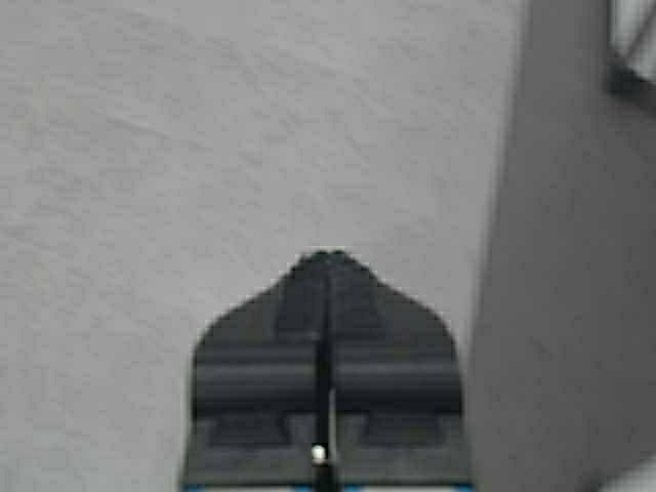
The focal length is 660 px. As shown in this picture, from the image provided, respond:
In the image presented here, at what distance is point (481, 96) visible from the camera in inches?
53.31

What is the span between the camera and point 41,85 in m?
1.203

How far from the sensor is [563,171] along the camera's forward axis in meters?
1.278

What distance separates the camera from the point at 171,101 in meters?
1.208

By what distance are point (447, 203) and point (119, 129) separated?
1.980 ft

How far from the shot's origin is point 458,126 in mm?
1296

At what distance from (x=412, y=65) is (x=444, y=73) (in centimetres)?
6.9

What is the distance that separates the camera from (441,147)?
125.6cm

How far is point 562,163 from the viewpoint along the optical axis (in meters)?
1.291

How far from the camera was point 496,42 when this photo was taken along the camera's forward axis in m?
1.460

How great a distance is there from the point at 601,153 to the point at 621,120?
88 mm

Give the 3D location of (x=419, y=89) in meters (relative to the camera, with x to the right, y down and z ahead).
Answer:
(0.127, -0.284, 1.332)

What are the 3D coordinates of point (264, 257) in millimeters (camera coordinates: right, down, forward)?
(-148, 45, 1066)

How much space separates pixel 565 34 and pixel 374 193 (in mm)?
690

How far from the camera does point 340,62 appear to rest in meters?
1.338

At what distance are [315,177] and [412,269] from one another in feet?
0.783

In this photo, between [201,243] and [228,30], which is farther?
[228,30]

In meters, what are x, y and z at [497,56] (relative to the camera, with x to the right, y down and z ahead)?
(0.306, -0.378, 1.432)

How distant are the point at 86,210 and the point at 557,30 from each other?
1102 millimetres
